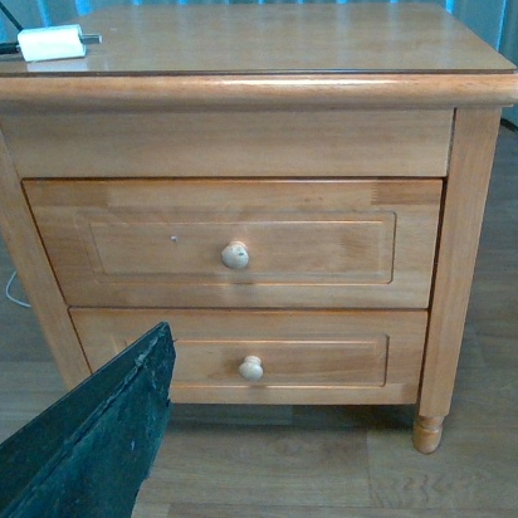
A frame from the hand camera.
My fingers vs the small white charger block: how far apart, left to right? Round it.
Best guess: 0.23 m left.
How much reach is still needed along the approach axis to get level with the small white charger block? Round it.
0.35 m forward.
